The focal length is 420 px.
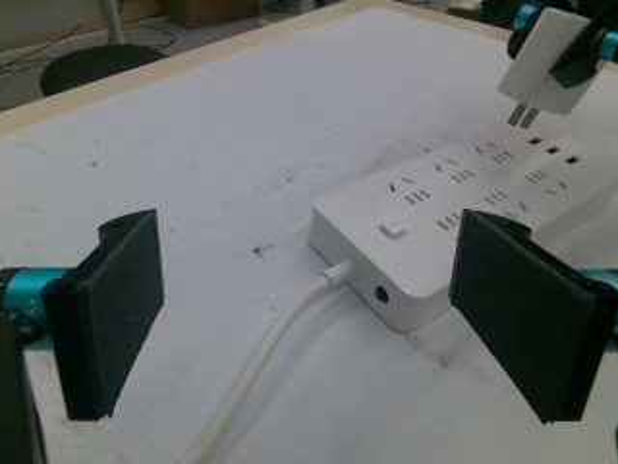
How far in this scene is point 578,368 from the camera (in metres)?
0.07

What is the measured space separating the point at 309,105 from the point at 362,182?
169mm

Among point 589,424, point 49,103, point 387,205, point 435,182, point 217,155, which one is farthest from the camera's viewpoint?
point 49,103

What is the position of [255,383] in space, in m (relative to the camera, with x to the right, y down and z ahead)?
(-0.024, 0.069, 0.189)

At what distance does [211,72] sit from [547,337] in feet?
1.43

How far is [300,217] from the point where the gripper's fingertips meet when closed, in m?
0.17

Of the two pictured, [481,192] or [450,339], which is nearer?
[450,339]

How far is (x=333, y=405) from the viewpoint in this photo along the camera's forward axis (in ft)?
0.61

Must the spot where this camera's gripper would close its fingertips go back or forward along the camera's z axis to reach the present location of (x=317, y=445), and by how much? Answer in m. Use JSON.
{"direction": "forward", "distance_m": 0.058}

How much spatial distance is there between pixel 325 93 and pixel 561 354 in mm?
384

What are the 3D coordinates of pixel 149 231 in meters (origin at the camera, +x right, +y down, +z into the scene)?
(-0.037, 0.000, 0.095)

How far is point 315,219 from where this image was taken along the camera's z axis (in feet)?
0.81

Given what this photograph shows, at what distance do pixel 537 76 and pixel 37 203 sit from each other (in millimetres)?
323

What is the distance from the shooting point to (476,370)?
0.677 feet

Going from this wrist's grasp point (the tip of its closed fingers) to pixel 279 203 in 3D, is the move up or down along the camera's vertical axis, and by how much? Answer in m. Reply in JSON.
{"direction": "up", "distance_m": 0.026}

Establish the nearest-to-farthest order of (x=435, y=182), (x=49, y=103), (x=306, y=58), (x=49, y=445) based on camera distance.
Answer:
(x=49, y=445) < (x=435, y=182) < (x=49, y=103) < (x=306, y=58)

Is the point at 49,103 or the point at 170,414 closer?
the point at 170,414

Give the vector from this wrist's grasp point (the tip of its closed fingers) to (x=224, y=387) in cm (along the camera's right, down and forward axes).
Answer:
(-3.8, 6.4, 7.3)

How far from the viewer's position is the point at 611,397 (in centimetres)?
20.3

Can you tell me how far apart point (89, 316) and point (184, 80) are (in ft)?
1.33

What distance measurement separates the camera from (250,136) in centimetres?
35.3

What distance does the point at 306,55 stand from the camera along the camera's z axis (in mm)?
494

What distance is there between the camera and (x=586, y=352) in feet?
0.23

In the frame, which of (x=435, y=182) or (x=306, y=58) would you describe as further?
(x=306, y=58)

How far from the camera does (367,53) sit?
0.51 metres

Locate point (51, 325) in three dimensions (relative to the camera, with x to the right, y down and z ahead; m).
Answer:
(-0.043, 0.016, 0.066)
